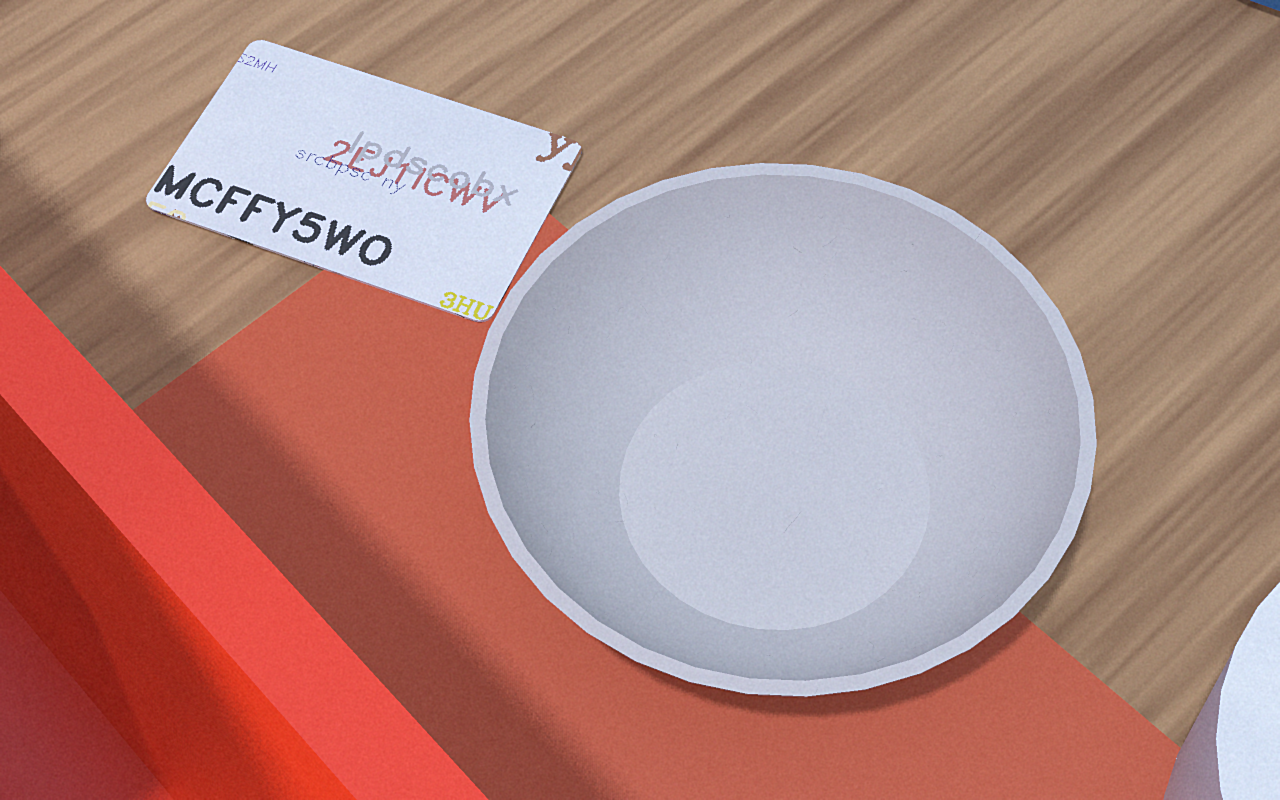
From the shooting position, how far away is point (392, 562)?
1.406 ft

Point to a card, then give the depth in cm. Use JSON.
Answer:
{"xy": [367, 179], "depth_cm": 48.0}

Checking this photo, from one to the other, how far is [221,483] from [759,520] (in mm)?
112

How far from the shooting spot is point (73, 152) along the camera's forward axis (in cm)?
48.8

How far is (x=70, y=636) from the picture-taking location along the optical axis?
0.364 metres

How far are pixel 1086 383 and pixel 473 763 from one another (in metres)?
0.139

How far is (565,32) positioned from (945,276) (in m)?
0.125

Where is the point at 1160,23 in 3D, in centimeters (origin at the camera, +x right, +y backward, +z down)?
(12.5, -50.7, -9.0)

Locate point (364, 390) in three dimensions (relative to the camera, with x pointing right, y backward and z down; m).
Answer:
(-0.059, -0.451, -0.002)

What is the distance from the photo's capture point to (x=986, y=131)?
19.27 inches

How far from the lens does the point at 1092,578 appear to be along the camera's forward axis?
428 millimetres

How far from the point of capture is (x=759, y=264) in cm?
44.6

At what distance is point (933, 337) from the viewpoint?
0.439 meters

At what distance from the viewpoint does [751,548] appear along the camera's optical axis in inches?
16.74

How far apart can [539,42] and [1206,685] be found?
0.707 feet

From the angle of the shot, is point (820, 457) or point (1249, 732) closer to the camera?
point (1249, 732)

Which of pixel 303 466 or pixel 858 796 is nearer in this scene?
pixel 858 796

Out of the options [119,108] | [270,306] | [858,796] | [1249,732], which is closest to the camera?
[1249,732]
